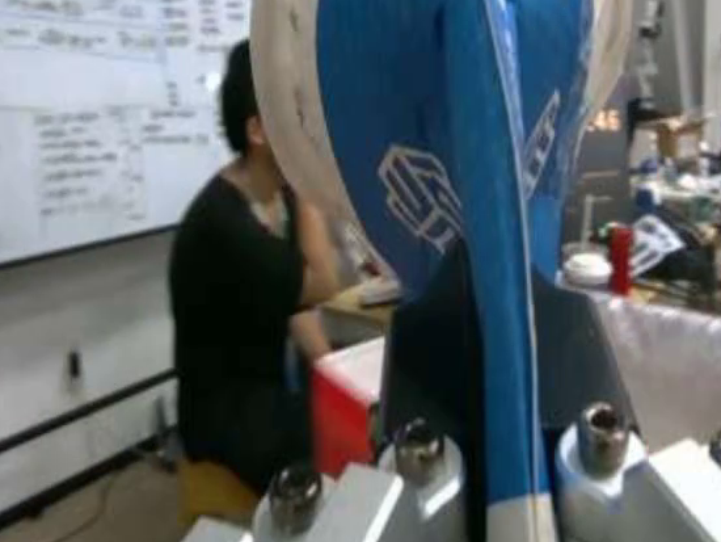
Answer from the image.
1. So how far away from us is the surface at <719, 200> in this picture? No need to be exact.
about 2.1m
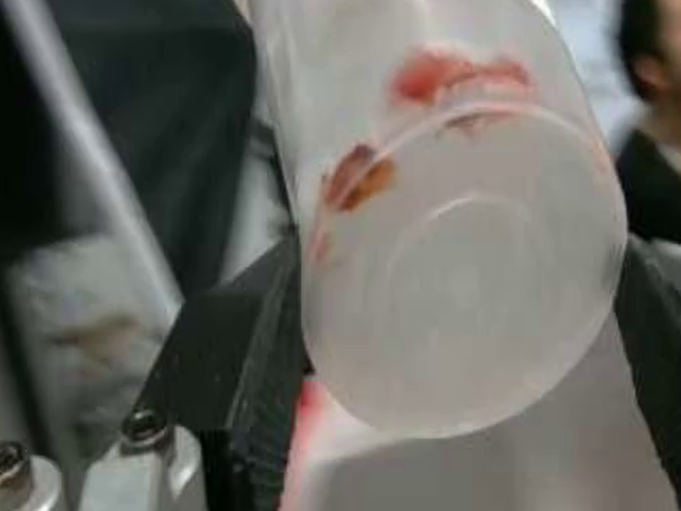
2. So how far away from us is the surface at <563, 136> in this picture? No need to be exact.
about 0.1m
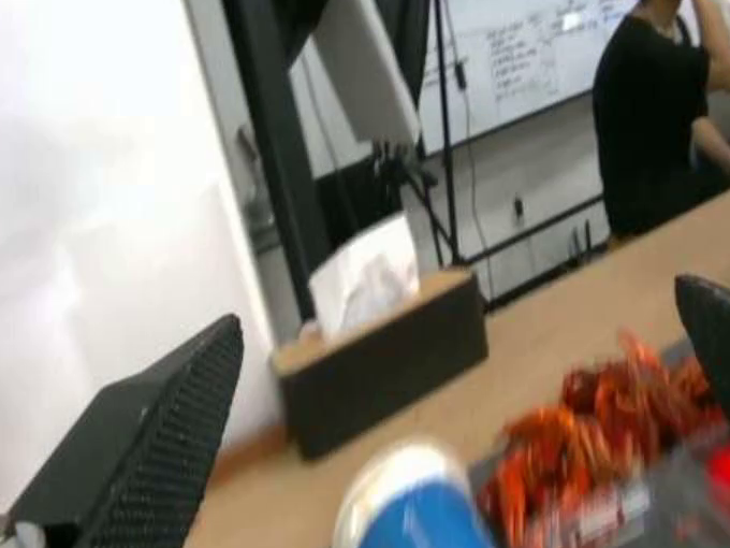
3. So how far away from us is the surface at <608, 364> in this picture? No need to be exact.
about 0.4m
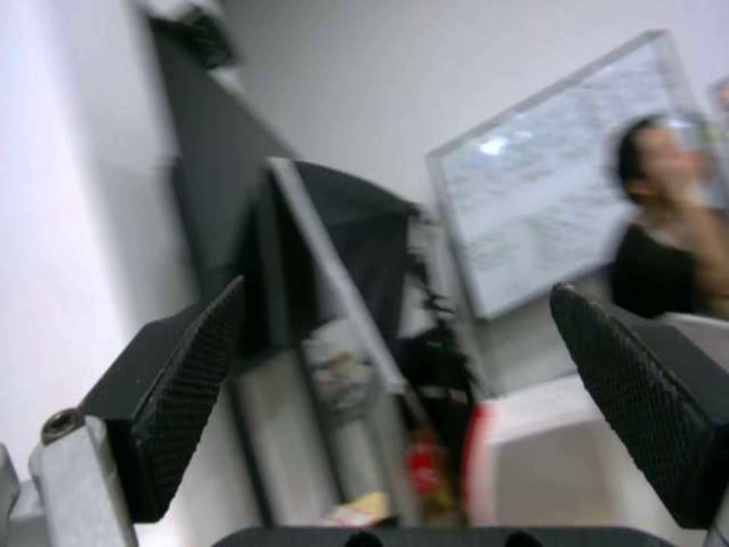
4. So how far away from us is the surface at <373, 170> in this picture? No need to be exact.
about 2.6m
